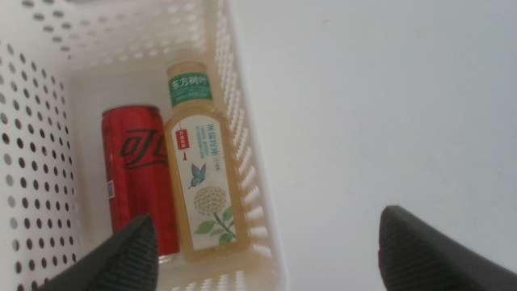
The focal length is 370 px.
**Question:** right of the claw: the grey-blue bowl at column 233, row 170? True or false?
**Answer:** Can't see any grey-blue bowl.

**Question:** Locate the slim red soda can and estimate the distance from the camera (millimeters).
**Answer:** column 138, row 182, 307 mm

**Question:** Locate a green-and-white label with one point.
**Answer:** column 202, row 169

